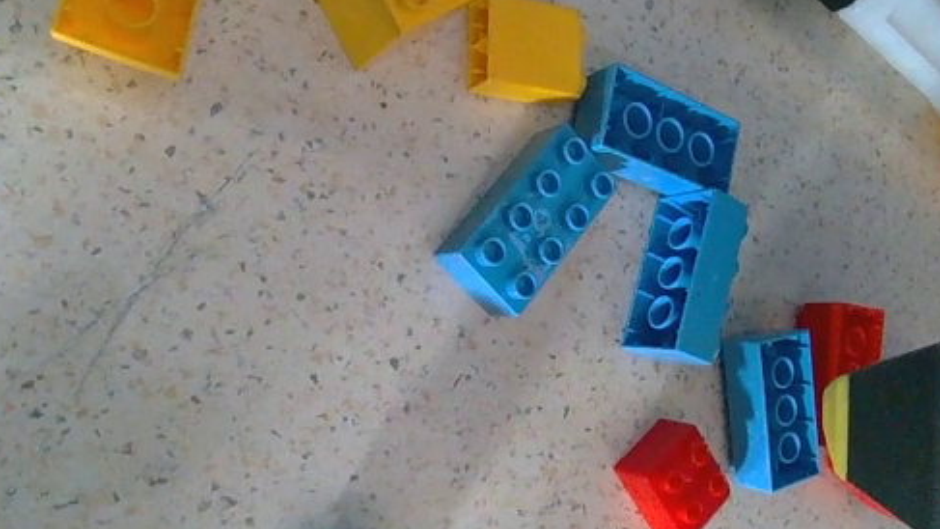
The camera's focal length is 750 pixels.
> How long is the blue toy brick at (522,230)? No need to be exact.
6 centimetres
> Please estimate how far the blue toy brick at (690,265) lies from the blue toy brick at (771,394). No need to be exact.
7 centimetres
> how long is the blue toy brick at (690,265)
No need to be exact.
7 centimetres
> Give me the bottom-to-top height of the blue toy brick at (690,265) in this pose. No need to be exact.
3 centimetres
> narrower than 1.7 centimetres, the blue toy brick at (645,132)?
No
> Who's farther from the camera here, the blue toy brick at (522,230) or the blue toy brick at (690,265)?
The blue toy brick at (690,265)
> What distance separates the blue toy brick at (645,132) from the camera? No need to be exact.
27 centimetres
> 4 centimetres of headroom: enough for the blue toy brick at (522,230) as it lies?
Yes
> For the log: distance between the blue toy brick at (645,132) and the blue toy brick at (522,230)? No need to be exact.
7 centimetres
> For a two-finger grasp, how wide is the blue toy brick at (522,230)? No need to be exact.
3 centimetres
